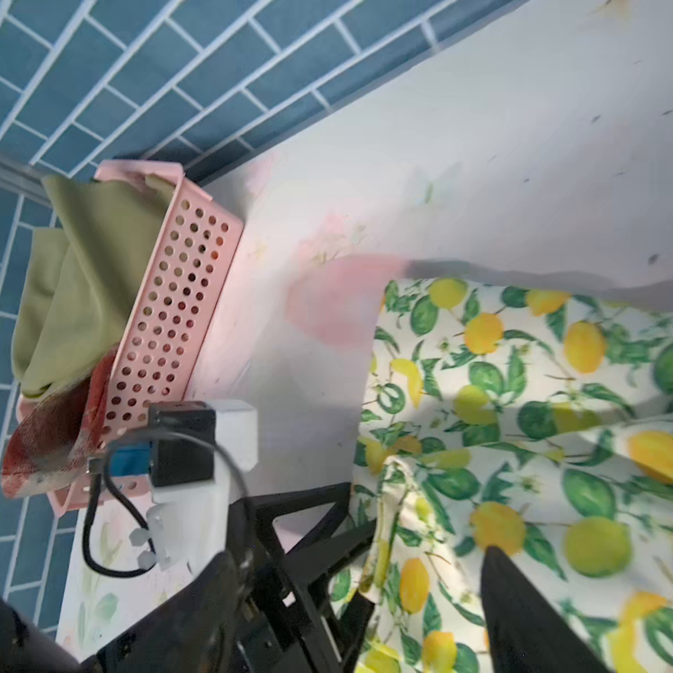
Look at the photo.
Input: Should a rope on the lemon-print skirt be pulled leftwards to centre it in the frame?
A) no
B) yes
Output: B) yes
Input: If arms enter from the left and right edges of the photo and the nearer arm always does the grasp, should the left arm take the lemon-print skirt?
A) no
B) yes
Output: A) no
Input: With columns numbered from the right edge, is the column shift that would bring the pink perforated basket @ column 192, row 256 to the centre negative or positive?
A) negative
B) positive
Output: A) negative
